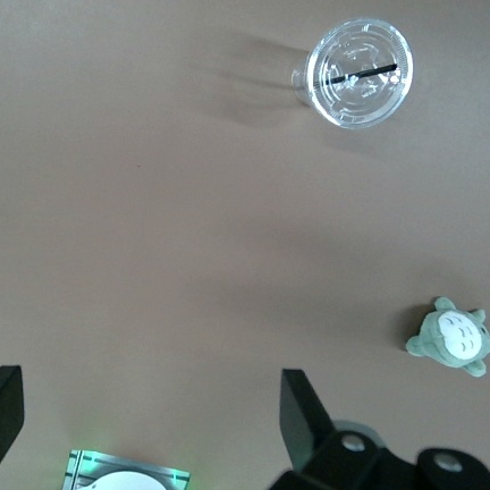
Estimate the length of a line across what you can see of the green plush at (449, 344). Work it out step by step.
Actual size ≈ 7.5 cm
Edges: (443, 364), (461, 311)
Size in pixels = √((461 − 443)² + (364 − 311)²) = 56 px
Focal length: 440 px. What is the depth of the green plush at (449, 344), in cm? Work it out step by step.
Depth = focal length × actual size / size in pixels = 440 × 7.5 / 56 = 58.9 cm
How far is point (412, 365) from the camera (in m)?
0.656
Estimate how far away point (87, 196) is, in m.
0.581
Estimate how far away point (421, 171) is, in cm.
57.3
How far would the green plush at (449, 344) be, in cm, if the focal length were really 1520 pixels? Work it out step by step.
Depth = focal length × actual size / size in pixels = 1520 × 7.5 / 56 = 203.6 cm
